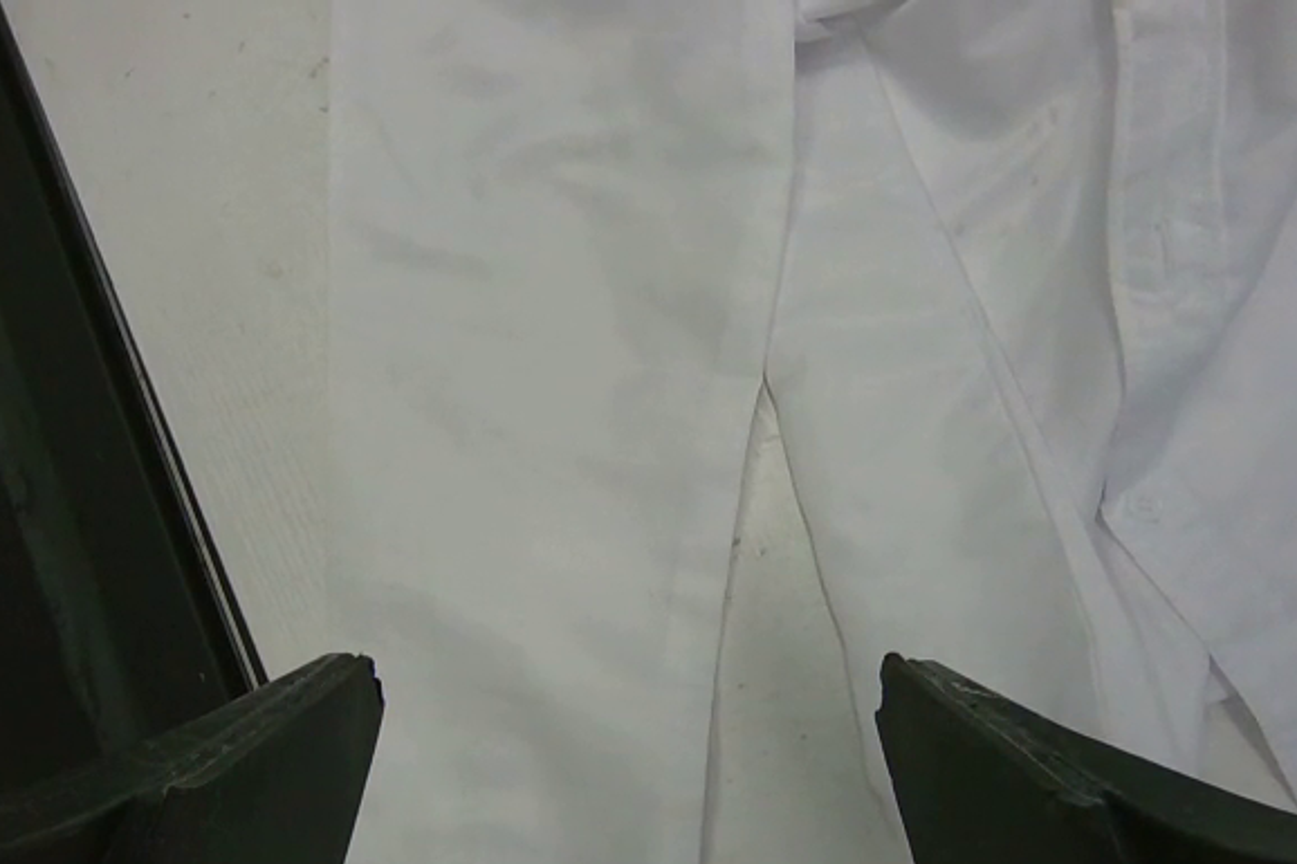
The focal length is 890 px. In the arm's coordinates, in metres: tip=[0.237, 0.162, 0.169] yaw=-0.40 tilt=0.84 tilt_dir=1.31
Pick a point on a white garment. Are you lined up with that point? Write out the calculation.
White garment: pixel (983, 230)
Spot straight below the gripper: (687, 569)
Offset right in the image ≈ 0.097 m
Offset up in the image ≈ 0.115 m
Image right, in the arm's axes = (cos(yaw), sin(yaw)) = (cos(-0.40), sin(-0.40)) = (0.921, -0.389)
Image up, in the arm's axes = (-sin(yaw), cos(yaw)) = (0.389, 0.921)
Move = offset right · image right + offset up · image up = 0.097 · (0.921, -0.389) + 0.115 · (0.389, 0.921) = (0.134, 0.068) m
Goal = tip + move = (0.237, 0.162) + (0.134, 0.068) = (0.371, 0.230) m
Length of the move = √(0.134² + 0.068²) = 0.150 m
Lined up (within 0.02 m)? 0.150 ≥ 0.02, so no
